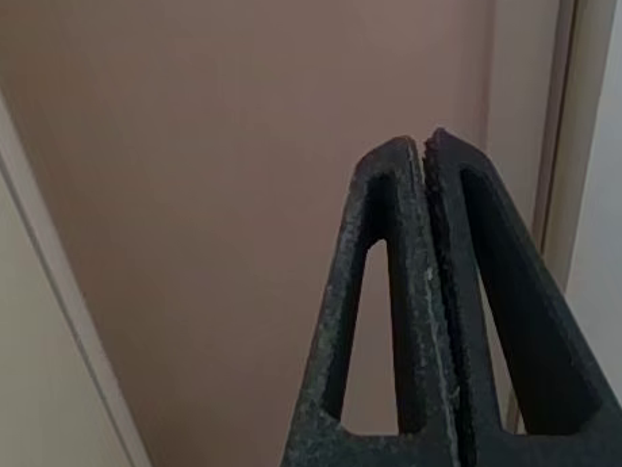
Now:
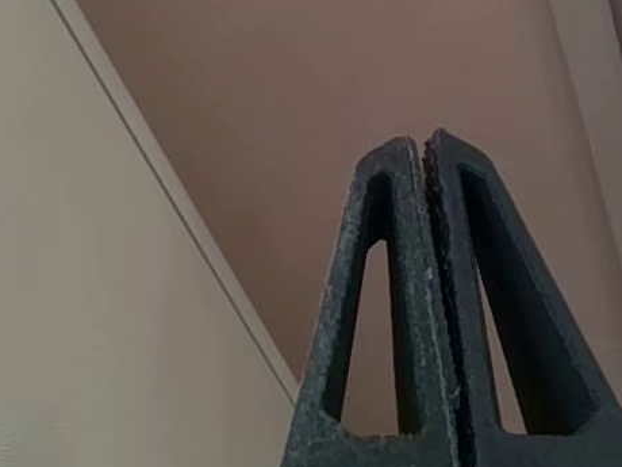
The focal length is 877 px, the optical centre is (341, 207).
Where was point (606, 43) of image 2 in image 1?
[536, 121]
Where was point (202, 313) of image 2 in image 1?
[44, 342]
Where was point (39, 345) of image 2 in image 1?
out of view
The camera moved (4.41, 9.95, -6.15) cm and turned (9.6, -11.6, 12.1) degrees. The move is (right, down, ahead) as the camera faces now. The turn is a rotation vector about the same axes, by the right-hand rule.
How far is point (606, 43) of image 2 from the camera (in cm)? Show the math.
In image 1: (536, 121)
Lens distortion: small
Without the rotation = (536, 121) rotated by (-9.6, 11.6, -12.1) degrees = (722, 206)
Disparity in y = 206 - 43 = 163 px
Pixels from centre = 206 - 207 = -1 px
Depth = (focal length × move down - pixels from centre × move ahead) / disparity = (877 × 9.95 - (-1) × (-6.15)) / 163 = (8726.15 - 6.15) / 163 = 8720 / 163 = 53.5 cm
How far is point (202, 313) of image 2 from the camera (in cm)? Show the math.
In image 1: (44, 342)
Lens distortion: small
Without the rotation = (44, 342) rotated by (-9.6, 11.6, -12.1) degrees = (272, 530)
Disparity in y = 530 - 313 = 217 px
Pixels from centre = 530 - 207 = 323 px
Depth = (focal length × move down - pixels from centre × move ahead) / disparity = (877 × 9.95 - 323 × (-6.15)) / 217 = (8726.15 - (-1986.45)) / 217 = 10712.6 / 217 = 49.4 cm
